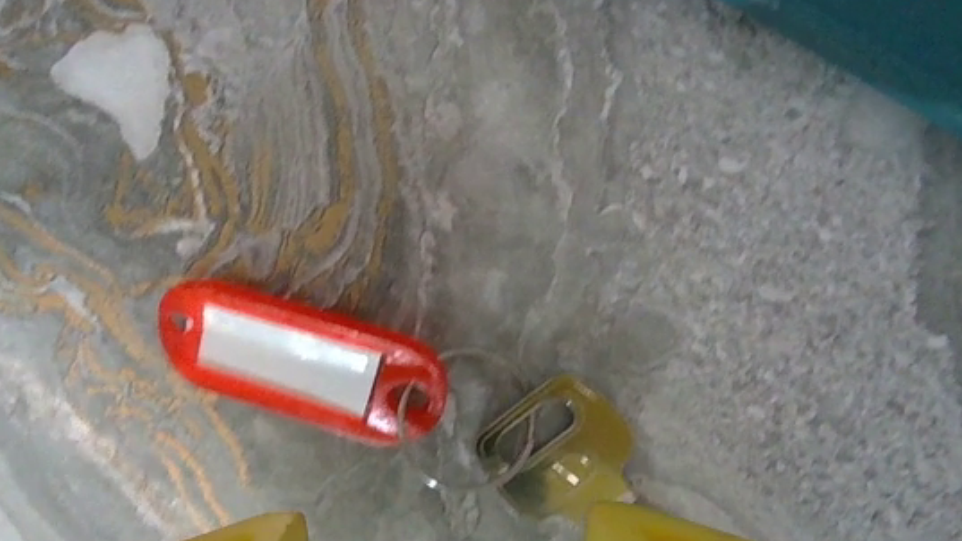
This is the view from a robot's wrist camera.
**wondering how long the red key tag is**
Around 1.9 in.

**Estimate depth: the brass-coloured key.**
Around 4.7 in.

